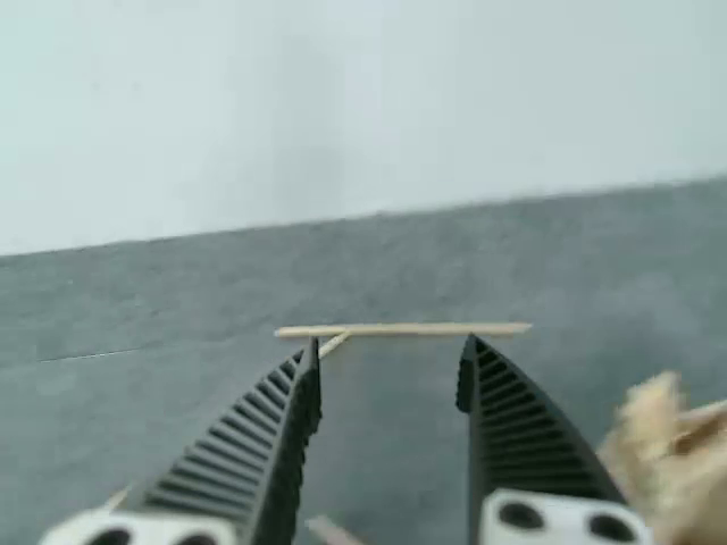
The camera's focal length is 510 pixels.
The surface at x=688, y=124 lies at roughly 49.1 centimetres from the camera.
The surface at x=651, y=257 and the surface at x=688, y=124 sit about 13.4 centimetres from each other.
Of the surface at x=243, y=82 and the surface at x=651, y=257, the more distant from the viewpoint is the surface at x=651, y=257.
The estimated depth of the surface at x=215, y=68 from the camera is 32.0 centimetres.
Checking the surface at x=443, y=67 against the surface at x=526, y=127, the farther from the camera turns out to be the surface at x=526, y=127.
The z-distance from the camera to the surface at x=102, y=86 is 30.9 centimetres.
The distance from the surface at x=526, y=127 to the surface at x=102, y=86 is 32.0 centimetres.
